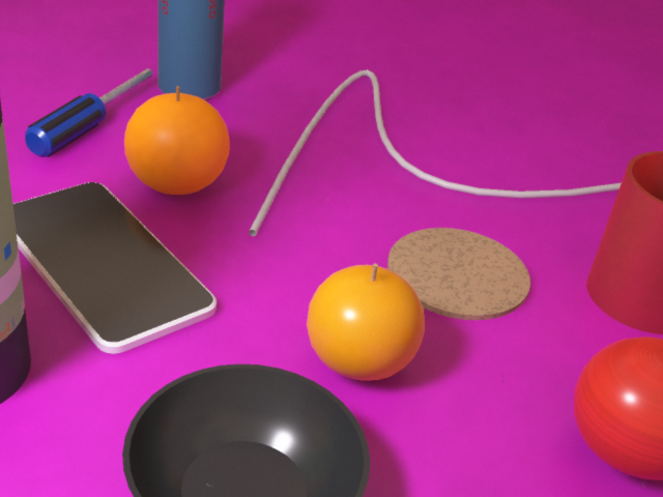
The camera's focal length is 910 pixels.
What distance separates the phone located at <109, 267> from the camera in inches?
21.6 in.

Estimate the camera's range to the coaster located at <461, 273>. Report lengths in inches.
23.3 in.

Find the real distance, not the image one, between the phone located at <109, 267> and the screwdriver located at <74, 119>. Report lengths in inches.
6.6 in.

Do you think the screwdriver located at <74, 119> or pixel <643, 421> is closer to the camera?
Pixel <643, 421>.

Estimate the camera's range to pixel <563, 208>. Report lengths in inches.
26.7 in.

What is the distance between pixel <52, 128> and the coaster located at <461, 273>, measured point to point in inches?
12.2 in.

